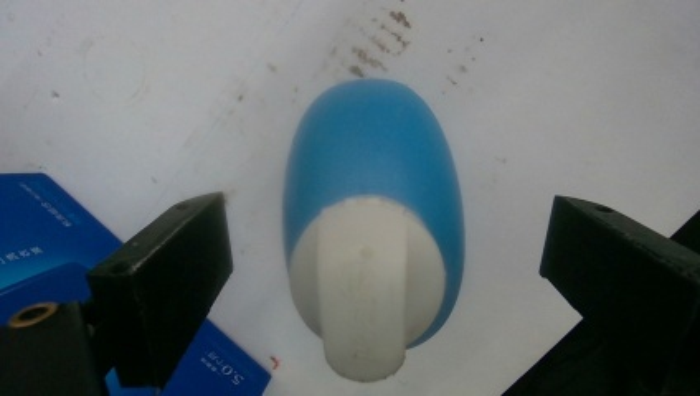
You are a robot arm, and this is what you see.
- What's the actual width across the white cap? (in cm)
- approx. 3 cm
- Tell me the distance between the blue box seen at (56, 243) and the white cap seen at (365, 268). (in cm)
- approx. 26 cm
